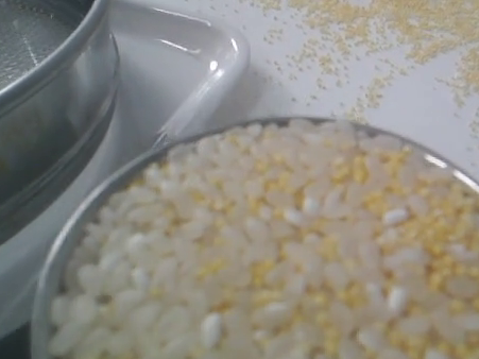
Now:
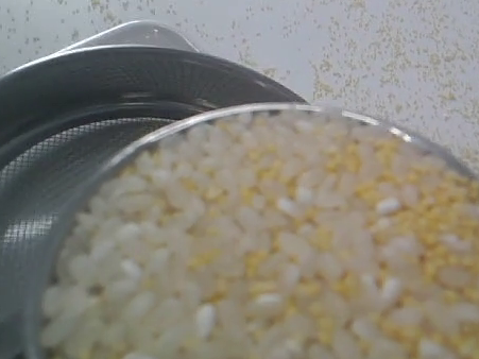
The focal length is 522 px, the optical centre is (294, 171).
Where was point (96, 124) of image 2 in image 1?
out of view
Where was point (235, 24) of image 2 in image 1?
out of view
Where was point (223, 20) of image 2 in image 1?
out of view
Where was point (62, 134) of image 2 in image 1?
out of view
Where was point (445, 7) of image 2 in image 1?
out of view
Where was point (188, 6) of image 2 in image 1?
out of view
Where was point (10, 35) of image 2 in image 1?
out of view
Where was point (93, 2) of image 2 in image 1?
out of view
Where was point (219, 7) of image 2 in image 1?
out of view
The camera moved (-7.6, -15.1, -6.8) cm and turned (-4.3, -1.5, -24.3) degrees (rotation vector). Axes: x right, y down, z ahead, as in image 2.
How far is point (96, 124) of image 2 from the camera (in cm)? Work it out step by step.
Match in image 1: out of view, so can't triangulate
Depth ≈ 28.8 cm
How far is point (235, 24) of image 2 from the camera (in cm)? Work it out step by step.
Match in image 1: out of view, so can't triangulate
Depth ≈ 39.7 cm
